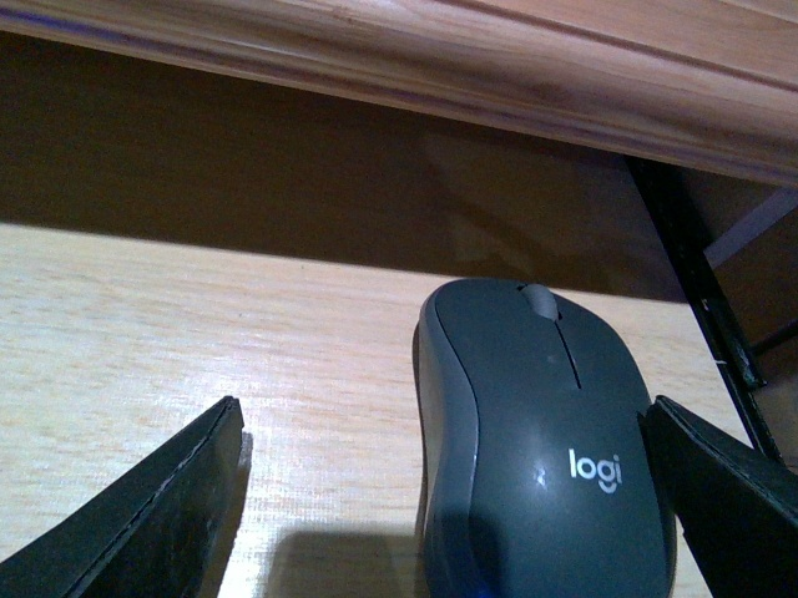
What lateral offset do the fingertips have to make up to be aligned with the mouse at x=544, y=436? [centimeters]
right 2.1 cm
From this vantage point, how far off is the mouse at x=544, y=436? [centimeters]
9.8 cm
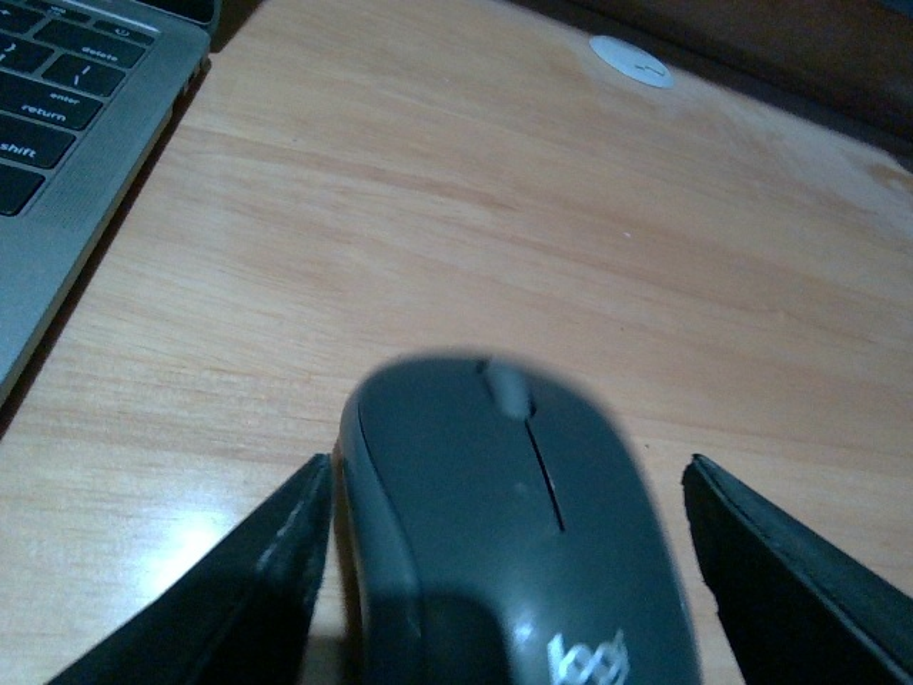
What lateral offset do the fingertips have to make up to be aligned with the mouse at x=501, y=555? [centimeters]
left 0.1 cm
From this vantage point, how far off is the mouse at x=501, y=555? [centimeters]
8.7 cm
